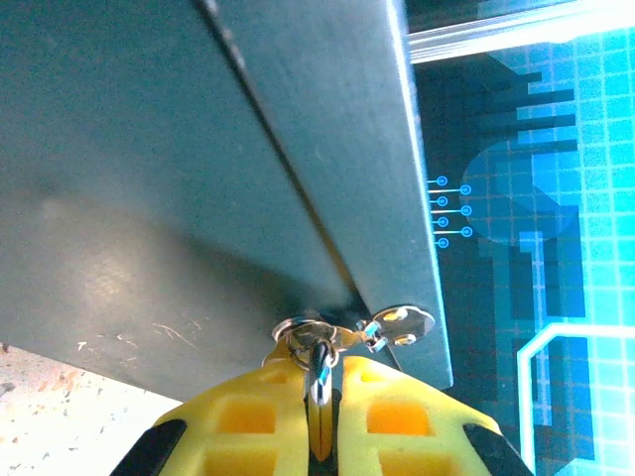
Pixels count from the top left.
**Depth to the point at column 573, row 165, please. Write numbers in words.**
six hundred eleven millimetres

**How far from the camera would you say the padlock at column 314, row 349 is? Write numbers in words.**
eighty millimetres

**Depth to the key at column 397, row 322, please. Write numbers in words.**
eighty-three millimetres

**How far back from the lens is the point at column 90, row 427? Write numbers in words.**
one hundred thirty millimetres

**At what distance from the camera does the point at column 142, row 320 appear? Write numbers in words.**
ninety-one millimetres

